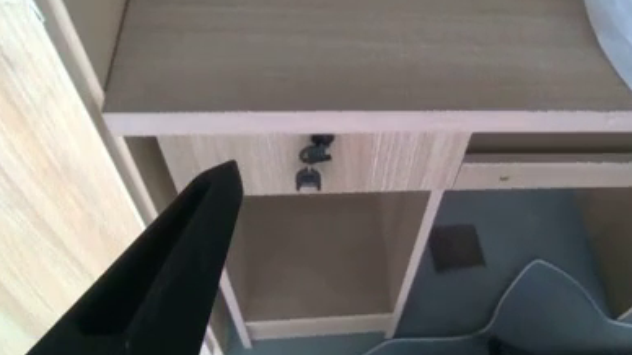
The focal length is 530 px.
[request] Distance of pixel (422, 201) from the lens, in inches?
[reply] Approx. 26.4 in.
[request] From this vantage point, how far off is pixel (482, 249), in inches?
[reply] Approx. 46.1 in.
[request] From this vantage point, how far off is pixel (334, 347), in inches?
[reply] Approx. 41.8 in.
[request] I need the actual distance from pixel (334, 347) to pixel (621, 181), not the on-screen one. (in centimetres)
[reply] Approx. 66.7 cm.
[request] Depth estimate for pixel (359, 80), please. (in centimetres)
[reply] Approx. 48.2 cm.
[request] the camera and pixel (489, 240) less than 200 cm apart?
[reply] Yep.
